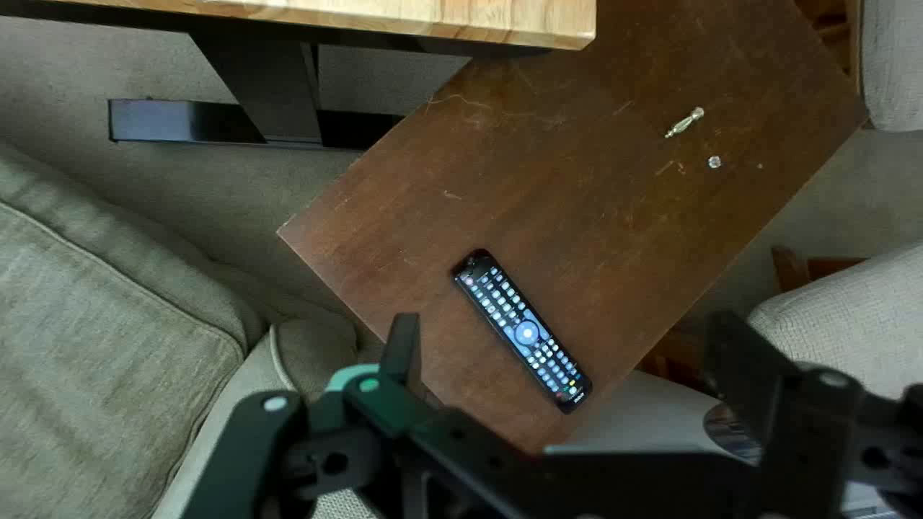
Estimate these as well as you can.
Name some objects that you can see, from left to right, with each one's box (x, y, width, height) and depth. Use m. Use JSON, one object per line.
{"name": "beige sofa", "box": [0, 144, 355, 374], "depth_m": 0.654}
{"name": "black remote control", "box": [452, 249, 140, 165], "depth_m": 0.579}
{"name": "beige sofa", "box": [748, 242, 175, 157], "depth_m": 0.801}

